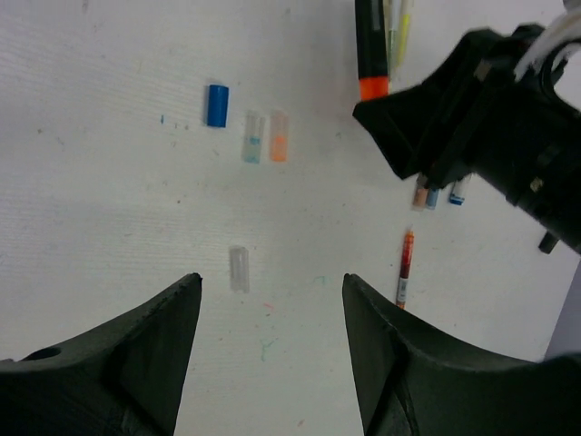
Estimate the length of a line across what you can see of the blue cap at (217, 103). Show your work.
Physical span ≈ 3.0 cm
Edge pixels: (216, 126), (219, 85)
Span in pixels = √((219 - 216)² + (126 - 85)²) = 41 px
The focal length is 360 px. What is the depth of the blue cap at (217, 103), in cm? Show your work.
Distance from the camera = focal length × physical span / span in pixels = 360 × 3.0 / 41 = 26.3 cm
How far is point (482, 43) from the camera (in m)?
0.175
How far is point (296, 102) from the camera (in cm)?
31.0
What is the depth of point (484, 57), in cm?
17.4
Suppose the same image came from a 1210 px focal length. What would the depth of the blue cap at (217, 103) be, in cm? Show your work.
Distance from the camera = focal length × physical span / span in pixels = 1210 × 3.0 / 41 = 88.5 cm
